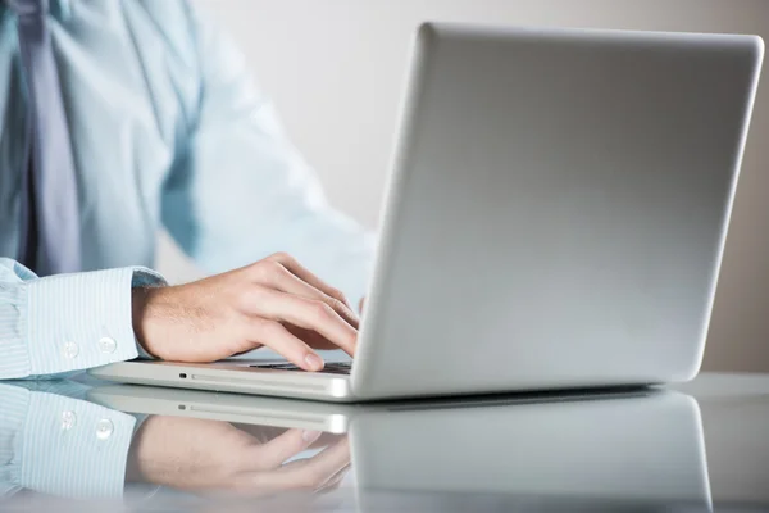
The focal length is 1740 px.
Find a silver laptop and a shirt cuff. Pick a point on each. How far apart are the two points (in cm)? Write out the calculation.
Silver laptop: pixel (538, 218), depth ≈ 108.9 cm
Shirt cuff: pixel (82, 319), depth ≈ 132.1 cm
Gap across the image ≈ 33.4 cm
Depth gap = 132.1 - 108.9 = 23.2 cm
Distance = sqrt(gap across the image^2 + depth gap^2) = sqrt(33.4^2 + 23.2^2) = 40.7 cm
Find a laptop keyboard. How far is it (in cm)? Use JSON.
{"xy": [326, 370], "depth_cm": 121.7}
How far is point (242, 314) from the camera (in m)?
1.256
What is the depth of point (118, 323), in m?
1.309
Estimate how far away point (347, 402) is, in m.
1.108
